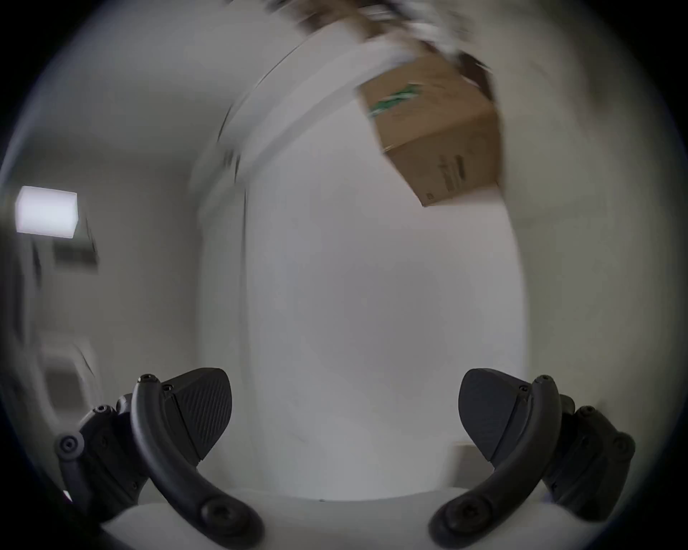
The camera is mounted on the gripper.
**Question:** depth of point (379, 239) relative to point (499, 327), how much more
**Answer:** 48 centimetres

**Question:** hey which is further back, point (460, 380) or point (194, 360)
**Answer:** Point (194, 360)

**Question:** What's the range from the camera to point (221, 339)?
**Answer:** 286 centimetres

